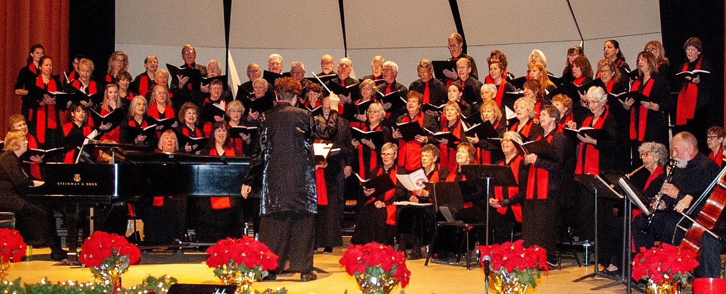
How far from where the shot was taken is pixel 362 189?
946 centimetres

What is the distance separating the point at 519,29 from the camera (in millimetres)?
12305

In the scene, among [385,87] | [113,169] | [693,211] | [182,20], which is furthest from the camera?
[182,20]

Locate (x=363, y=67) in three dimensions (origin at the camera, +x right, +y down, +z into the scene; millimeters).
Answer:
(14, -1180, 13164)

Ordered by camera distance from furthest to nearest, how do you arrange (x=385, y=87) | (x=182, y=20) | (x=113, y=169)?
(x=182, y=20) → (x=385, y=87) → (x=113, y=169)

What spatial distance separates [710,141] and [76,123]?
21.0 ft

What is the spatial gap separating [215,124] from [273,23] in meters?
4.31

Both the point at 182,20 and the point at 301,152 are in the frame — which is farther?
the point at 182,20

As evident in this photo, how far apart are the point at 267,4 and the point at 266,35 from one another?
1.49 feet

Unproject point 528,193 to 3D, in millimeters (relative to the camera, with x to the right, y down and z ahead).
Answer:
(1432, 406, 7645)

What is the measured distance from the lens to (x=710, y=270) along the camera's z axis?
5973mm

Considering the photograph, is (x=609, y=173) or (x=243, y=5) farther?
(x=243, y=5)

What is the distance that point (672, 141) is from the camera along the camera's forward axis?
645 centimetres

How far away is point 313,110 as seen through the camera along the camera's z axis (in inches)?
360

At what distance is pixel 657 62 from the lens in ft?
27.9

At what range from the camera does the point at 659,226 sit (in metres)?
6.55

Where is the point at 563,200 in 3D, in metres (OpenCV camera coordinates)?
(1.81, 0.48, 7.96)

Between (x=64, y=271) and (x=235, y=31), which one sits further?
(x=235, y=31)

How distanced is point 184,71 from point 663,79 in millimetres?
4981

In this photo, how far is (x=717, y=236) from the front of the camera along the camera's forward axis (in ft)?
19.3

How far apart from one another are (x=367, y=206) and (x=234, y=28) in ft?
16.5

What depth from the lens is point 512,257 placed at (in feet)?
16.8

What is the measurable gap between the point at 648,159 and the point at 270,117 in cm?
296
